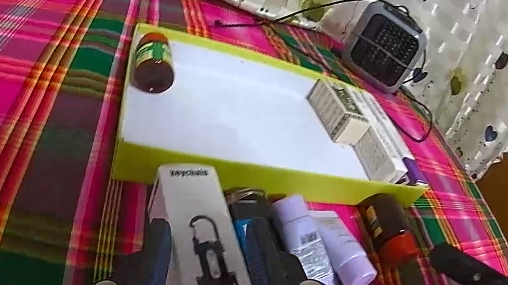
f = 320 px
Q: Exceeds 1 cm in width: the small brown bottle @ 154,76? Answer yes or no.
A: Yes.
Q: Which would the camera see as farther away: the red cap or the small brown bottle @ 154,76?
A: small brown bottle
